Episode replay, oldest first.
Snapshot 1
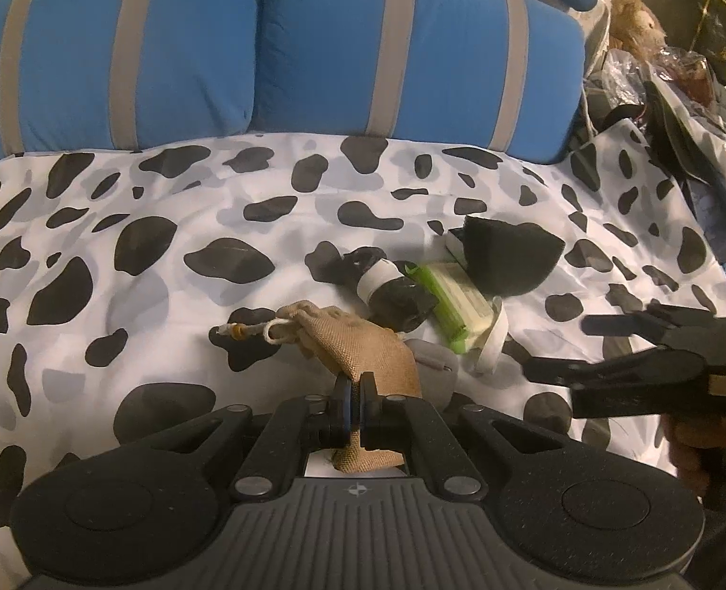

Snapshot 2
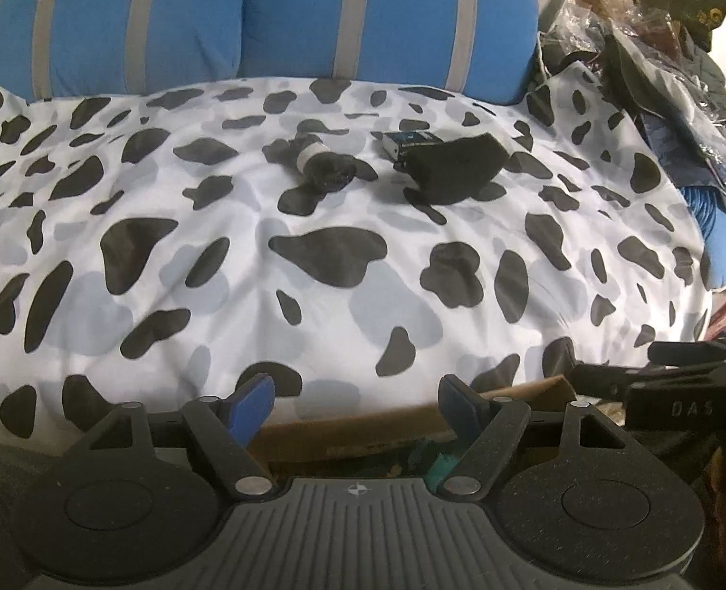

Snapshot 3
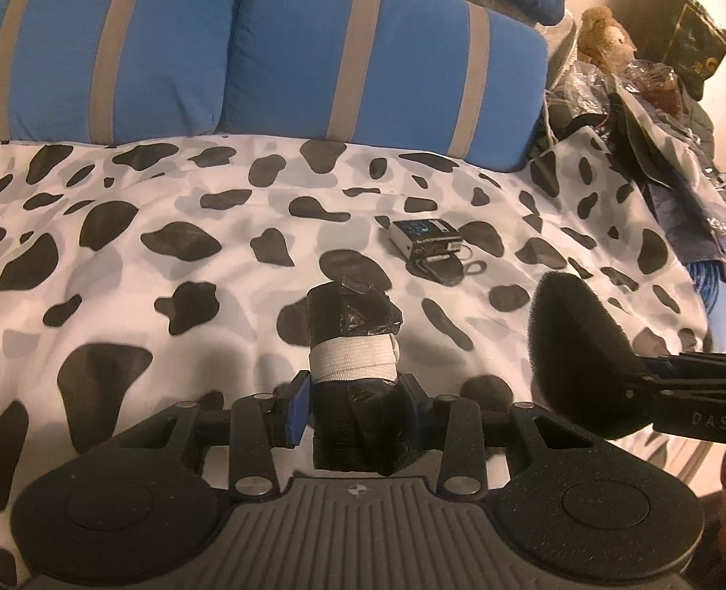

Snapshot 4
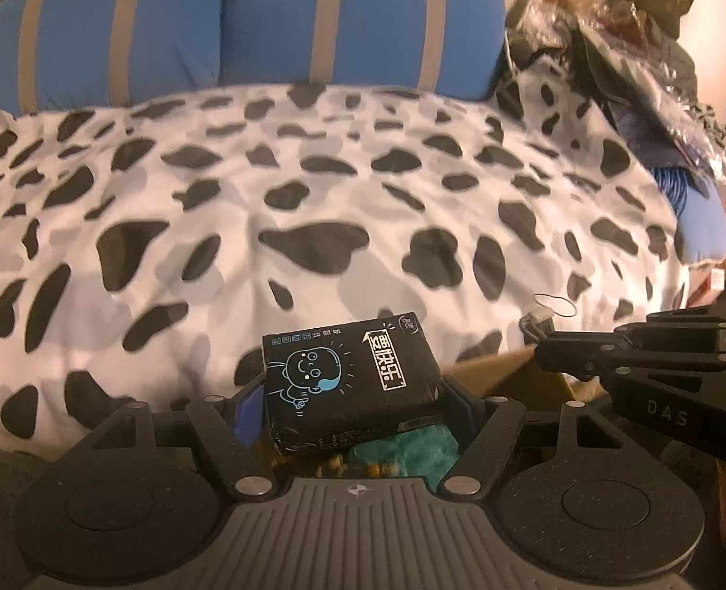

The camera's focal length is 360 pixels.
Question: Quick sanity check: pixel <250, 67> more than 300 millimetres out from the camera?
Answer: Yes.

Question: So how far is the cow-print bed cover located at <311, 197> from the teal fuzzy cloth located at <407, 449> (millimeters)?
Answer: 276 millimetres.

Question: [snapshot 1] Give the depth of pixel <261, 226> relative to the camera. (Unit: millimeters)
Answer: 346 millimetres.

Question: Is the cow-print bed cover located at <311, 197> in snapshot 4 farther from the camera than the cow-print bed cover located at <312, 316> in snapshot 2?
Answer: Yes.

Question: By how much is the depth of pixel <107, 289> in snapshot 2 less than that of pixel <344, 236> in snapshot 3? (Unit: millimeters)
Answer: 143 millimetres.

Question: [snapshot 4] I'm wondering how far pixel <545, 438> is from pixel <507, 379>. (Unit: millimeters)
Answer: 239 millimetres.

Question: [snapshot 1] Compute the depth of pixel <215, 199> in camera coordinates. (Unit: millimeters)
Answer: 345 millimetres.

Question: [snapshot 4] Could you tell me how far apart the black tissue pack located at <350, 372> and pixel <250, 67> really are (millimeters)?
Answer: 643 millimetres.

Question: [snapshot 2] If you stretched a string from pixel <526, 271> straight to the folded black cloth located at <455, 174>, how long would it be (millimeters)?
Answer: 129 millimetres.

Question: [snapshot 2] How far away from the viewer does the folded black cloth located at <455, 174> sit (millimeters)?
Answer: 360 millimetres.

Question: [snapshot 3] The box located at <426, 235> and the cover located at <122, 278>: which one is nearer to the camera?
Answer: The cover.

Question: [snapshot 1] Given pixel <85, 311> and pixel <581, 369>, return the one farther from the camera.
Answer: Pixel <85, 311>.

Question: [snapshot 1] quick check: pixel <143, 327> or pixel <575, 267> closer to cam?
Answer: Pixel <143, 327>.

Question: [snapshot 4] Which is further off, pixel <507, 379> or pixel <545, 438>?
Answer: Pixel <507, 379>.

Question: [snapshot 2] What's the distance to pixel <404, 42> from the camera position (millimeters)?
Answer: 523 millimetres.

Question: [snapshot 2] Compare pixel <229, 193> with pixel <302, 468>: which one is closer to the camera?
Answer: Pixel <302, 468>.

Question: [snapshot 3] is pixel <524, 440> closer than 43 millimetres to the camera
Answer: No.

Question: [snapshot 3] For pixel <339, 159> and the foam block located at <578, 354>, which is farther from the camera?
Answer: Pixel <339, 159>.

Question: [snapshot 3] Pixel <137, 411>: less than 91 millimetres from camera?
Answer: No.

